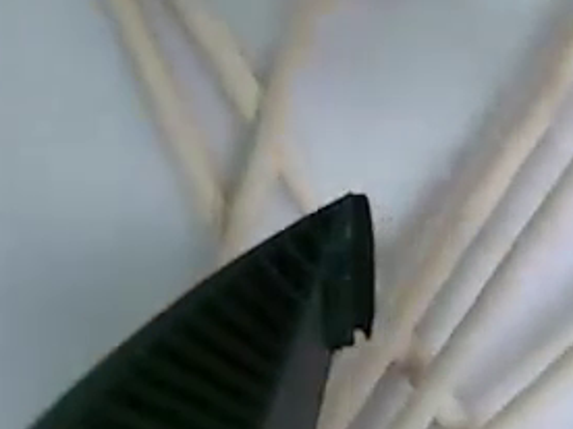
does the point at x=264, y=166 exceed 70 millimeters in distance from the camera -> yes
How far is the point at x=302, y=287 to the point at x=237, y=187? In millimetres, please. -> about 55 millimeters
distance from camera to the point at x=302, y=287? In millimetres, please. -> about 118 millimeters
